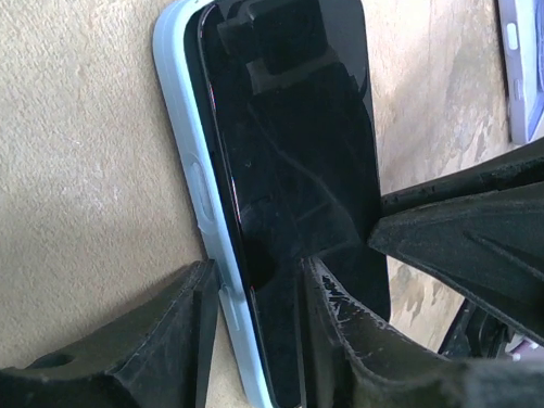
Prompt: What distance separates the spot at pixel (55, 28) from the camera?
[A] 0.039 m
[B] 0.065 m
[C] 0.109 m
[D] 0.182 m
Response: C

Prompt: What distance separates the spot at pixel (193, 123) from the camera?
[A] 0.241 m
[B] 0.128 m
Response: B

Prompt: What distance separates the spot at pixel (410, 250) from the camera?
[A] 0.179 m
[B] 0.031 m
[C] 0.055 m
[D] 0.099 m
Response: A

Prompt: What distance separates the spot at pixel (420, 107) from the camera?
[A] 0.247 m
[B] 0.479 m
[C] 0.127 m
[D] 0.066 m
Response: A

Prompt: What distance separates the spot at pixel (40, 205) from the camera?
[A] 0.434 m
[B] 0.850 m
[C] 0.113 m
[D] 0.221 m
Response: C

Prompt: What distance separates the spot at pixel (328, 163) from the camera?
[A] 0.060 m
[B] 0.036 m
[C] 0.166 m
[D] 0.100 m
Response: C

